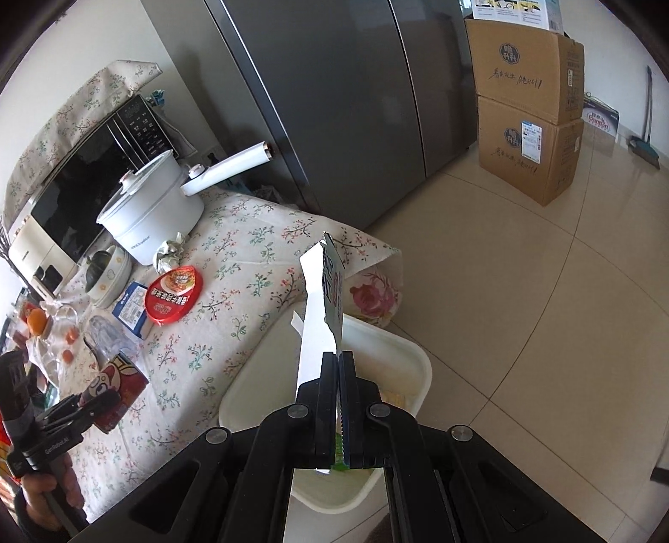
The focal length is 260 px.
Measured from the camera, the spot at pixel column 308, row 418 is 73 mm away.
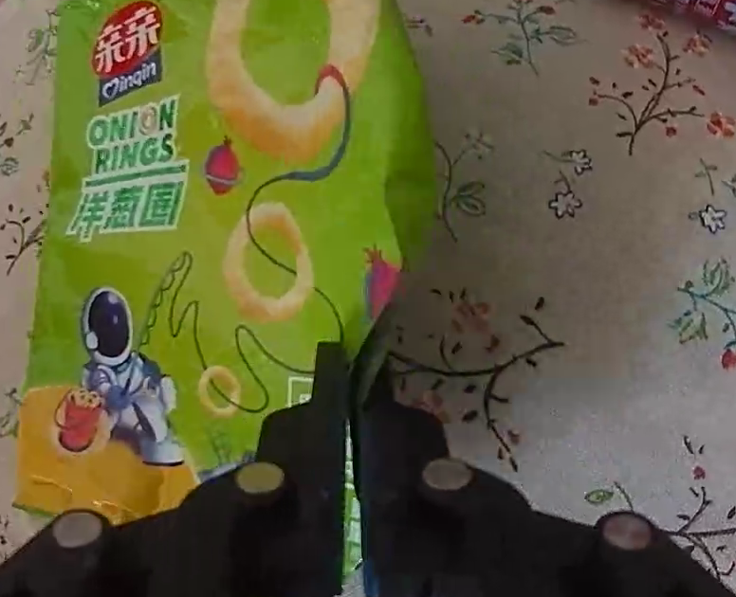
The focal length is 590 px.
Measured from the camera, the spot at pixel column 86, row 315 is 145 mm away.
